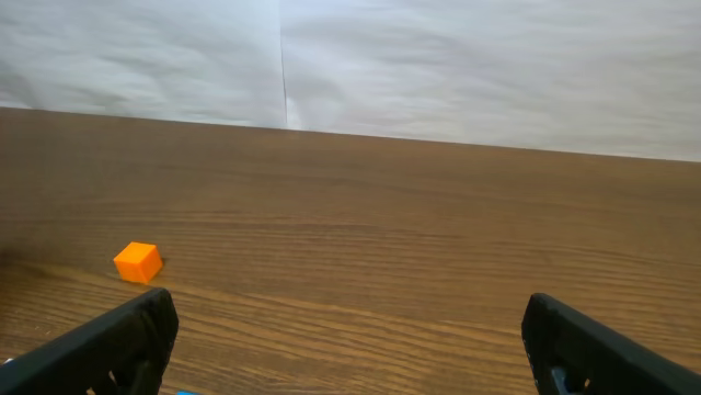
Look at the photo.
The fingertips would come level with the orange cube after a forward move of one hundred eighty-seven millimetres.
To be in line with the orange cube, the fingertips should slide one hundred ninety-nine millimetres to the left.
